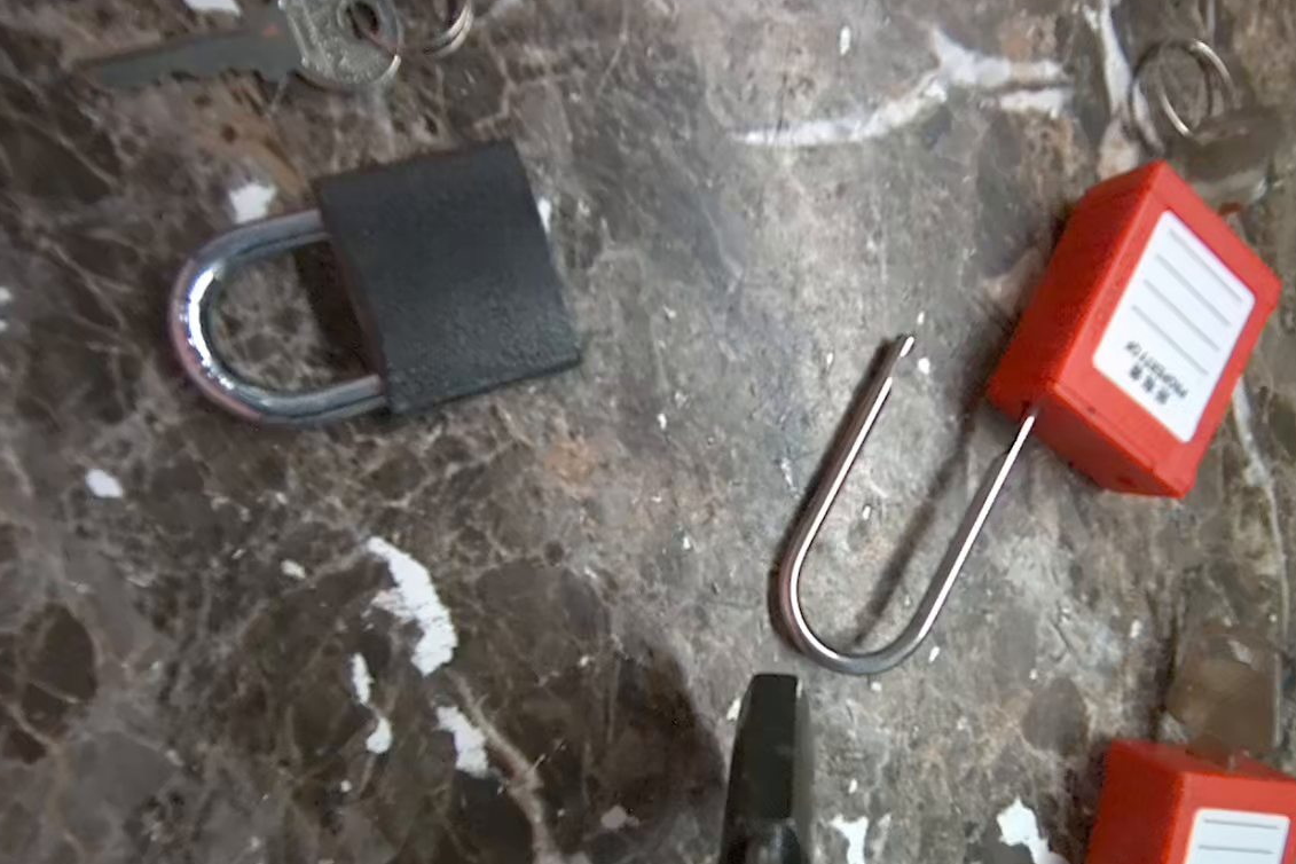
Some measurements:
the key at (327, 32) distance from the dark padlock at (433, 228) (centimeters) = 3.2
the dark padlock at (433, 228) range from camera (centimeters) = 10.7
